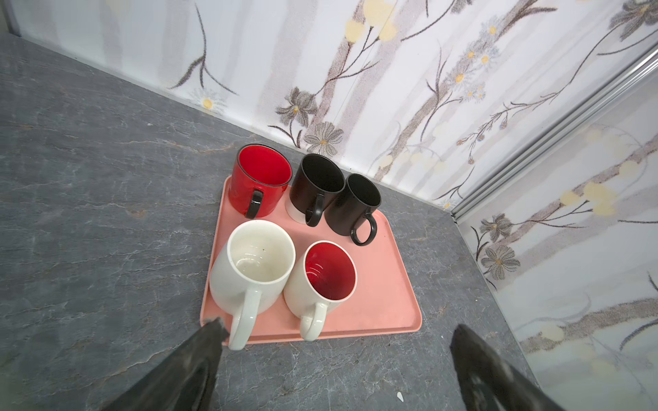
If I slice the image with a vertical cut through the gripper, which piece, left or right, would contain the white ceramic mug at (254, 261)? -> left
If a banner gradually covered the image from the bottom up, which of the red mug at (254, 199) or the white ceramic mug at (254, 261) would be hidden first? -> the white ceramic mug
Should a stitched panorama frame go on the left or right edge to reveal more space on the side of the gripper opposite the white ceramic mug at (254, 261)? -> right
